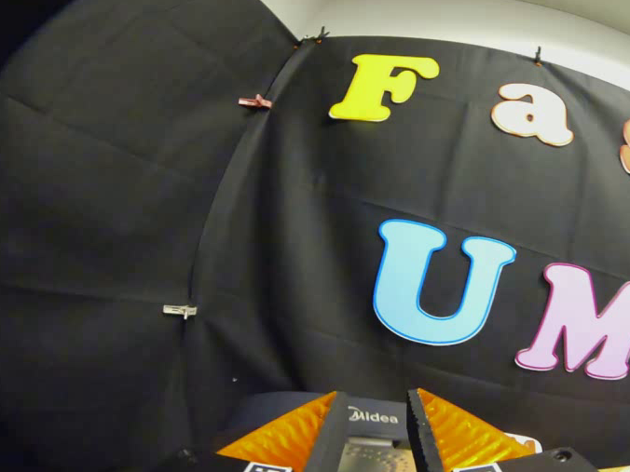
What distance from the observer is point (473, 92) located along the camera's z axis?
0.68 m

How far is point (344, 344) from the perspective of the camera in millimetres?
699

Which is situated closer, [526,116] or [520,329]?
[520,329]

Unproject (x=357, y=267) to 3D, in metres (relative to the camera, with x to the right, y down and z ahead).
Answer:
(0.104, 0.089, 0.730)

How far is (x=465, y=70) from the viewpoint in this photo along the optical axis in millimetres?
704

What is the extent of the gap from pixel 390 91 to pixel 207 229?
723mm

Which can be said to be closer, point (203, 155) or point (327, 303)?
point (327, 303)

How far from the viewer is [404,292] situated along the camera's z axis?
664 millimetres

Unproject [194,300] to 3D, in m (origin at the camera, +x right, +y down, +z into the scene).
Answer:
(-0.375, 0.209, 0.838)

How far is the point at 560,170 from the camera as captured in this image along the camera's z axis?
55.0cm

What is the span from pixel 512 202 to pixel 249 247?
724mm

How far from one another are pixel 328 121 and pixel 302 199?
11.47 inches

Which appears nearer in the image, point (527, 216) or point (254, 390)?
point (527, 216)

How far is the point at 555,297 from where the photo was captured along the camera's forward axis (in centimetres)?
50.5

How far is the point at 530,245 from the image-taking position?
560 mm

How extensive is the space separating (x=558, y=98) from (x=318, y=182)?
78.4cm

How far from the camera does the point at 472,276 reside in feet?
1.99
